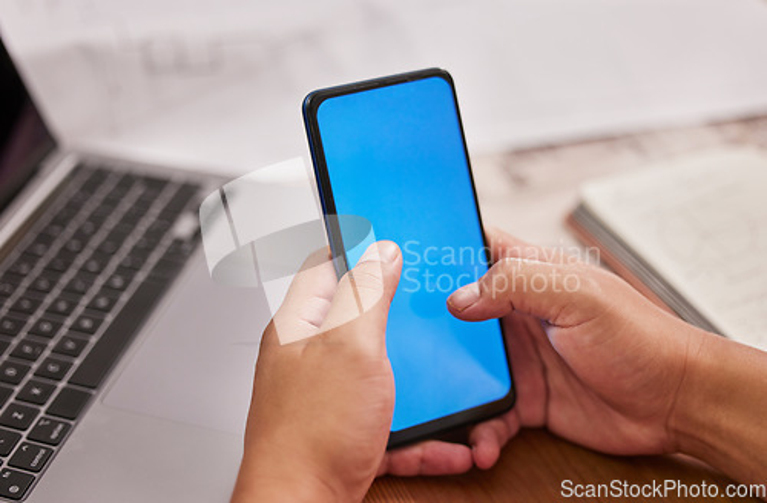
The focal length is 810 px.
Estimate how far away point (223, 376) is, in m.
0.37
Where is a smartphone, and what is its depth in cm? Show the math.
Position in the image: (430, 229)
Edge pixels: (371, 82), (460, 425)
Apparent size = √((460 − 371)² + (425 − 82)²) = 354 px
Real size ≈ 15.2 cm
Distance from the camera = focal length × real size ÷ apparent size = 810 × 15.2 ÷ 354 = 34.8 cm
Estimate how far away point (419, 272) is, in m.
0.34
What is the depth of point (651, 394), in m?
0.36
